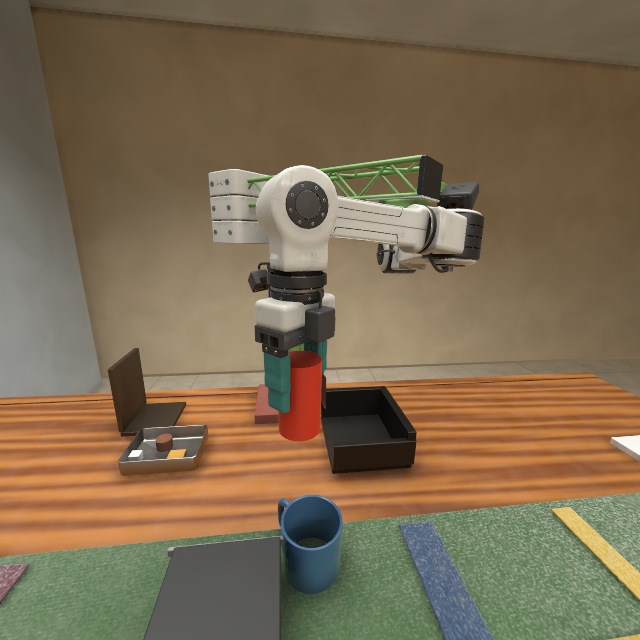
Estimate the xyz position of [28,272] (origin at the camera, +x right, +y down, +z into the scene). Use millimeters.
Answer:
(-1779, -290, 1878)

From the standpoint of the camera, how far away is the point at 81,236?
2.44 m

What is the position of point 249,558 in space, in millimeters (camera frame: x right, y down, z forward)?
(-91, 306, 395)

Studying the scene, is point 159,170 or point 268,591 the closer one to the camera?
point 268,591

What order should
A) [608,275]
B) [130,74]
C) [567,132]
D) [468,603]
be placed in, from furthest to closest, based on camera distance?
[608,275], [567,132], [130,74], [468,603]

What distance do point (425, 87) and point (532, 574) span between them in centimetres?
304.7

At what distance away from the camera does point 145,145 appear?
7.639 ft

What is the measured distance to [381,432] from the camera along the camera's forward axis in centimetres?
78.8

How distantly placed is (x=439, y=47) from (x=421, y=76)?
236 mm

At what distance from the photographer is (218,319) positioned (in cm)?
275.3

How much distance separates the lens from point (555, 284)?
10.102 feet

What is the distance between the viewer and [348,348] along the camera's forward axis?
2.99 m

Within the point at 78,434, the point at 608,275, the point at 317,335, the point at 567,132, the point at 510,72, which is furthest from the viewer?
the point at 608,275

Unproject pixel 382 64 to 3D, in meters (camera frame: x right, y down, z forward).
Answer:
(0.483, -1.975, 2.379)

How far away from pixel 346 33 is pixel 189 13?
3.577 ft

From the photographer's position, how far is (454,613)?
404 mm

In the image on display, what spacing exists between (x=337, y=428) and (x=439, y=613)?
42.5 cm

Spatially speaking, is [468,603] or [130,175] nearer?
[468,603]

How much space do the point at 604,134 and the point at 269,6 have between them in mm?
2978

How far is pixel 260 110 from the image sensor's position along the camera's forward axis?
236.0 cm

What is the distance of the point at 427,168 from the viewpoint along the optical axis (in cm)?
78.3

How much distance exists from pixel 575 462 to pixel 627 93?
3656 millimetres

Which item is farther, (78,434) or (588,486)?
(78,434)
